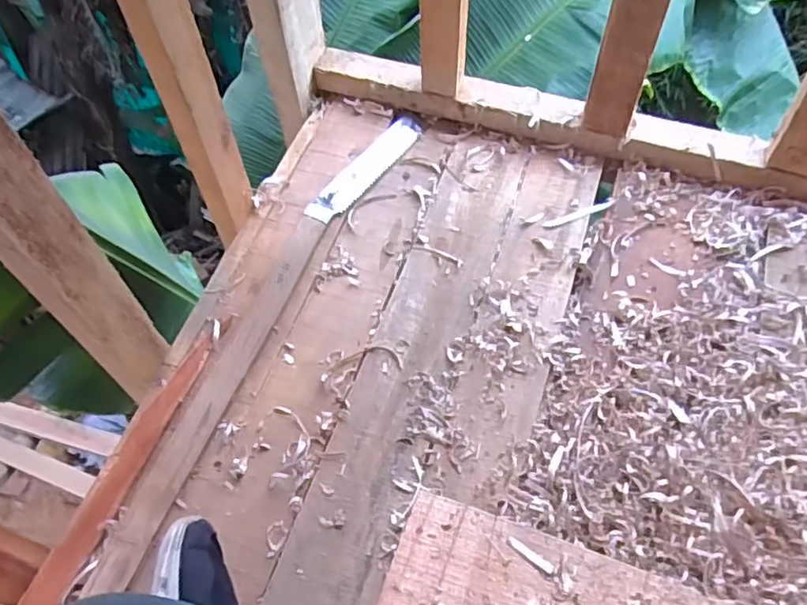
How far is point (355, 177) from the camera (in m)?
0.750
